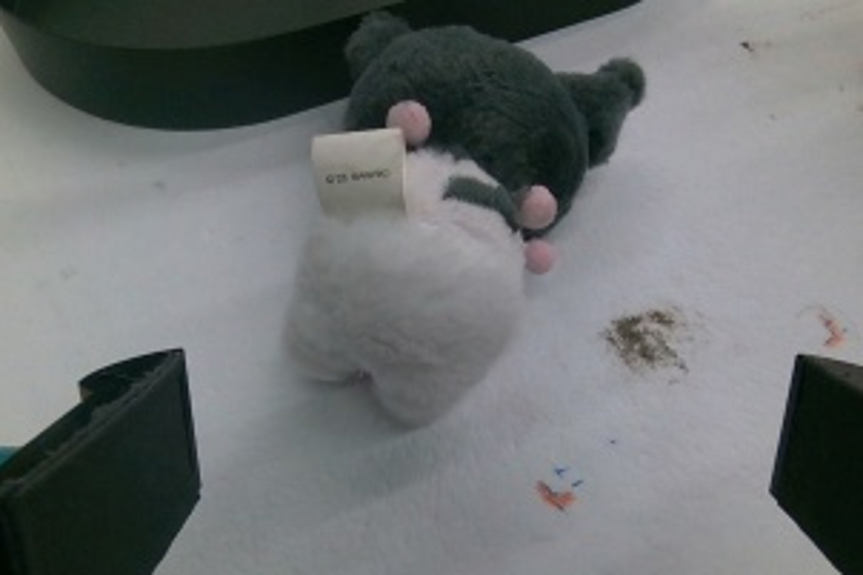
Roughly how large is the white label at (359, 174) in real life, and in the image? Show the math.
Real size ≈ 1.6 cm
Opposite edges: (315, 179), (400, 170)
Size in pixels = √((400 − 315)² + (179 − 170)²) = 85 px
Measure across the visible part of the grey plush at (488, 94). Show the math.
Real size ≈ 8.1 cm
Opposite edges: (355, 35), (614, 150)
Size in pixels = √((614 − 355)² + (150 − 35)²) = 283 px
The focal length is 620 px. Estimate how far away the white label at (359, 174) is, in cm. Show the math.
Depth = focal length × real size / size in pixels = 620 × 1.6 / 85 = 11.7 cm
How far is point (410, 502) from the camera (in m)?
0.144
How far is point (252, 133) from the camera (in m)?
0.208
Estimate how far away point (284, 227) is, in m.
0.187
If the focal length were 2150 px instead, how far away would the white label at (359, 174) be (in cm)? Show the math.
Depth = focal length × real size / size in pixels = 2150 × 1.6 / 85 = 40.5 cm
